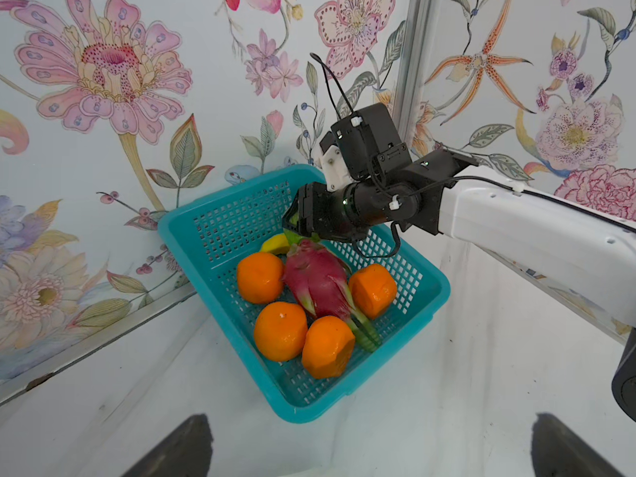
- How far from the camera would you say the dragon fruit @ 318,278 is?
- The dragon fruit @ 318,278 sits about 0.456 m away.
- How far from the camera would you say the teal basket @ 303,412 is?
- The teal basket @ 303,412 sits about 0.325 m away.
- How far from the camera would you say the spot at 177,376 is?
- The spot at 177,376 sits about 0.461 m away.
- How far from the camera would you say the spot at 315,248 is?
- The spot at 315,248 sits about 0.480 m away.
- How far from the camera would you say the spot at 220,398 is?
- The spot at 220,398 sits about 0.440 m away.
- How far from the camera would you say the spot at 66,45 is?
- The spot at 66,45 sits about 0.367 m away.
